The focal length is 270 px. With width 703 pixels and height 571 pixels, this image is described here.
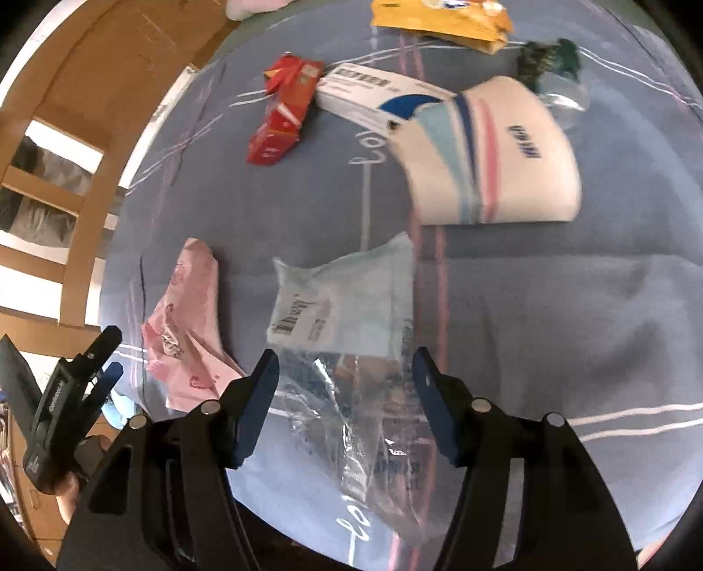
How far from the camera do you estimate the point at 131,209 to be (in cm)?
34.2

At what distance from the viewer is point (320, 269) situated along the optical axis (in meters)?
0.158

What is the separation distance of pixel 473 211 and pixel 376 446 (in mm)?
127

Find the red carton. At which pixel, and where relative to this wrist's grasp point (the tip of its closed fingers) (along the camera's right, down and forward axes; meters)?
(281, 119), offset (-0.051, -0.161, 0.042)

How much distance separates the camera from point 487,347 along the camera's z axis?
113mm

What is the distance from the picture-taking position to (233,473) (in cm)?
16.2

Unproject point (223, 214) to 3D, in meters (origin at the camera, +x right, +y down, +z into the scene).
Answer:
(-0.107, -0.061, 0.210)

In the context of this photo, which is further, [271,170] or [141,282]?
[141,282]

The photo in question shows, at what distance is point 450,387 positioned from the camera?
8.3 cm

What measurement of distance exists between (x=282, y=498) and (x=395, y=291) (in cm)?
16.0

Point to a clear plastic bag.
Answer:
(351, 395)

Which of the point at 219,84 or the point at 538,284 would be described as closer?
the point at 538,284

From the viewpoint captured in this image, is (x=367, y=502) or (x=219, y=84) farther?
(x=219, y=84)

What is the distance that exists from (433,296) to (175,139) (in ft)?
1.459

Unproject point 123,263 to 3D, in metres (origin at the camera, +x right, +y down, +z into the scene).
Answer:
(-0.347, -0.034, 0.308)

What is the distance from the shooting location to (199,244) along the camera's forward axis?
0.650 feet

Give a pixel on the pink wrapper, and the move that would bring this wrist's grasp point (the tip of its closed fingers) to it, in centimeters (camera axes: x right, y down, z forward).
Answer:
(189,334), offset (-12.2, 0.1, 4.9)

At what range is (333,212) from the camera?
16.3cm

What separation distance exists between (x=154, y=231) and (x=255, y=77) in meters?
0.236

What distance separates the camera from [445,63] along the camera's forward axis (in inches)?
5.95
